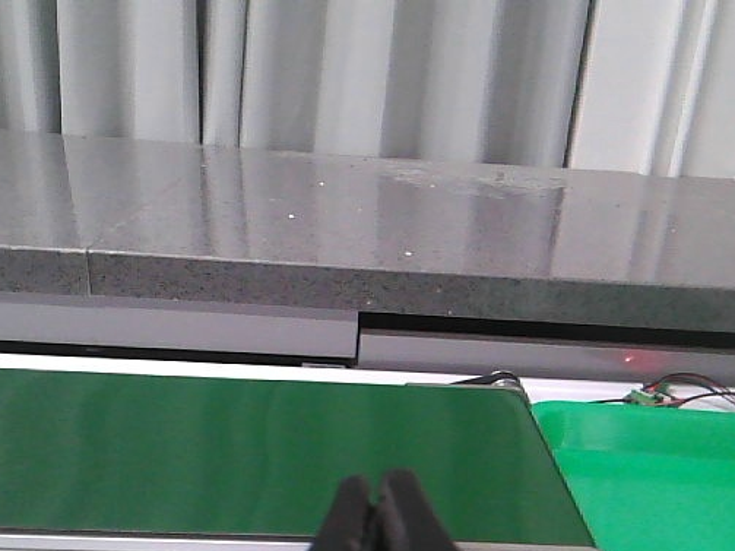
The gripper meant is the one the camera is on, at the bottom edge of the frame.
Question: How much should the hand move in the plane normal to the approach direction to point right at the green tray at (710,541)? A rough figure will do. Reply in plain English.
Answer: The sideways and vertical offset from the gripper's axis to the green tray at (710,541) is 0.20 metres right and 0.20 metres down.

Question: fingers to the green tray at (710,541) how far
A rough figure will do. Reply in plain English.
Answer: Distance from the claw tips to the green tray at (710,541) is estimated at 0.39 metres.

